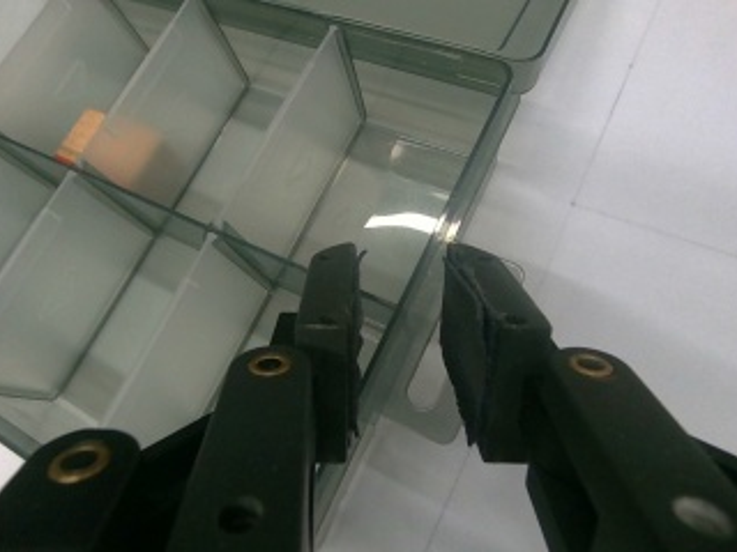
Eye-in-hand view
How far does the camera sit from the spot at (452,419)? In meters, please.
0.133

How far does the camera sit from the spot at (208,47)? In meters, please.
0.155

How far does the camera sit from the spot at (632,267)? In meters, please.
0.139

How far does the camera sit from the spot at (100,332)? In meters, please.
0.159

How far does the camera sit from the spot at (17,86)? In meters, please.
0.155

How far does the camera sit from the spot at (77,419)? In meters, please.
0.151

